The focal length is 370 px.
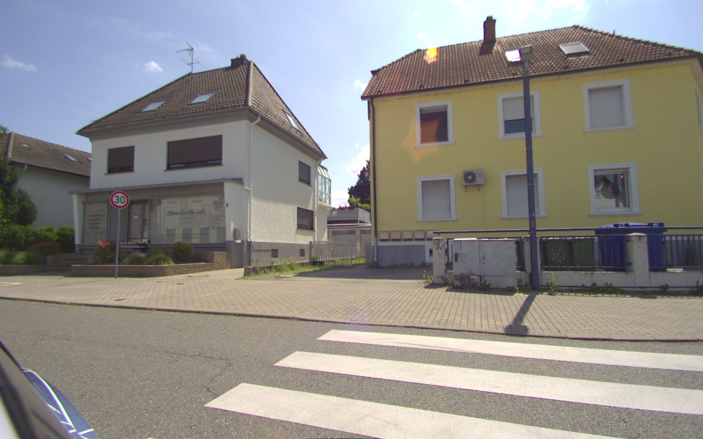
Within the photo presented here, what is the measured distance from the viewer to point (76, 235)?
19407 mm

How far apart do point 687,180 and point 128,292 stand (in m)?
17.7

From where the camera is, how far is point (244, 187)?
57.3 ft

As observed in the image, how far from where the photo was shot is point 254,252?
17886mm

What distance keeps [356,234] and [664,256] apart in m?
31.6

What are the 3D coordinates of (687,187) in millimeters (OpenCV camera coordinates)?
(11655, -1026, 12484)

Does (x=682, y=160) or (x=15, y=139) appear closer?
(x=682, y=160)

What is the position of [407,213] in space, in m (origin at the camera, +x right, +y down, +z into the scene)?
(2.54, -0.21, 15.06)

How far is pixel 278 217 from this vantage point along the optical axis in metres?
20.5

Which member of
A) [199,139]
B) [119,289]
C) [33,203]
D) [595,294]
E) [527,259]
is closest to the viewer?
[595,294]

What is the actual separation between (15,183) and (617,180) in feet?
105

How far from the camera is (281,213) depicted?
2079 cm

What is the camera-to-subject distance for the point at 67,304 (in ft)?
26.0

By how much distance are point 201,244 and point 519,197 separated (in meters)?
14.0

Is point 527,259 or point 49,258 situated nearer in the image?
point 527,259

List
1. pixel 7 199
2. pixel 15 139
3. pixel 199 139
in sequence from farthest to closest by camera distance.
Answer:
1. pixel 15 139
2. pixel 7 199
3. pixel 199 139

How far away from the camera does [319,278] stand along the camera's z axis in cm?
1110

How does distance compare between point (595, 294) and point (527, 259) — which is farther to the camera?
point (527, 259)

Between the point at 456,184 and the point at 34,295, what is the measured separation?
45.3ft

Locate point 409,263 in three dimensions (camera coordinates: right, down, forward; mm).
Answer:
(2582, 1768, 14795)

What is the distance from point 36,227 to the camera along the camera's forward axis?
23.8 meters

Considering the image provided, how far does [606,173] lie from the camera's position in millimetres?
13399

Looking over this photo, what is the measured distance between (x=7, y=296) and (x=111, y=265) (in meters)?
4.63
